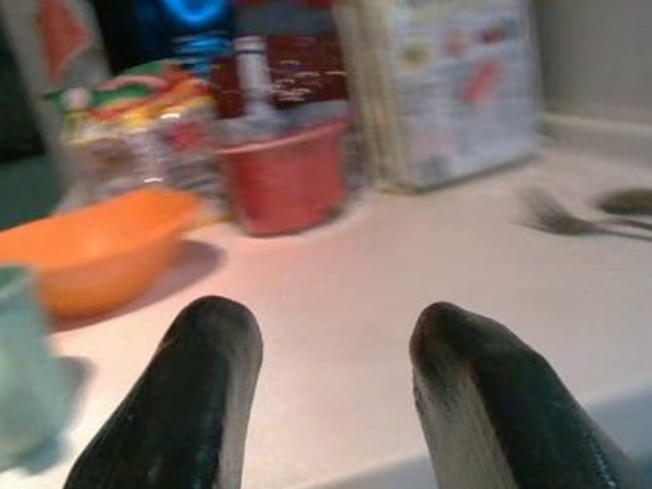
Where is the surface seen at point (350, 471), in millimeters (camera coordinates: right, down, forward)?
(10, 88, 243)

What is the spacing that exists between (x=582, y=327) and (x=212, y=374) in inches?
10.85

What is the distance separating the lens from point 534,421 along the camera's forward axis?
6.7cm

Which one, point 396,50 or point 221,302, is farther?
point 396,50

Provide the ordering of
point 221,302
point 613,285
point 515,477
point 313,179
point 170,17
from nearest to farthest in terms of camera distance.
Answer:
point 515,477
point 221,302
point 613,285
point 313,179
point 170,17

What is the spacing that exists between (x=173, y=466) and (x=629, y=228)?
0.406m

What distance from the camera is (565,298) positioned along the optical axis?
341mm

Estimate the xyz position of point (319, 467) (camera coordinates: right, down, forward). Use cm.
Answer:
(-0.3, 8.9, 24.8)

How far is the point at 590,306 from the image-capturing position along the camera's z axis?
0.329 m

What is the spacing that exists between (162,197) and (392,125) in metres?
0.216

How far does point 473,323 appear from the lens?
87 mm

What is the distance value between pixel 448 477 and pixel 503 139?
1.752 ft

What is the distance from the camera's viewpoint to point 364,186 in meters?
0.642

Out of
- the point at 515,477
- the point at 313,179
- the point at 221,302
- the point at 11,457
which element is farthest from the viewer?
the point at 313,179

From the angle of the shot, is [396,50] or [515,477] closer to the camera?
[515,477]

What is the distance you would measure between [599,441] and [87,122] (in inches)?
24.91

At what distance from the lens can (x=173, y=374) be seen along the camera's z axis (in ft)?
0.237

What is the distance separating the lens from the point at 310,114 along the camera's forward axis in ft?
2.064

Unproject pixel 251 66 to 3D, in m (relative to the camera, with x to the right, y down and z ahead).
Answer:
(-0.072, -0.170, 0.610)

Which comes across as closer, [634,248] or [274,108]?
[634,248]

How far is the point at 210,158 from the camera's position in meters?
0.629

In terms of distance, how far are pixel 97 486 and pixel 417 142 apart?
0.530 meters

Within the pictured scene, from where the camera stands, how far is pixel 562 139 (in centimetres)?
61.5
